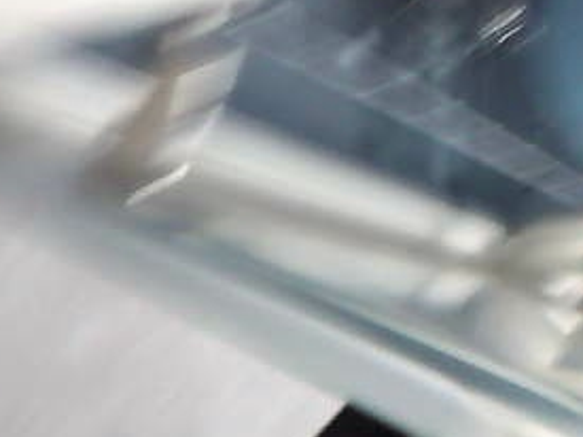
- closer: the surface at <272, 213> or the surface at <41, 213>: the surface at <41, 213>
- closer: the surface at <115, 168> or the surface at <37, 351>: the surface at <115, 168>
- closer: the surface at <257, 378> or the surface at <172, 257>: the surface at <172, 257>
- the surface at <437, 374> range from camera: 0.11 meters
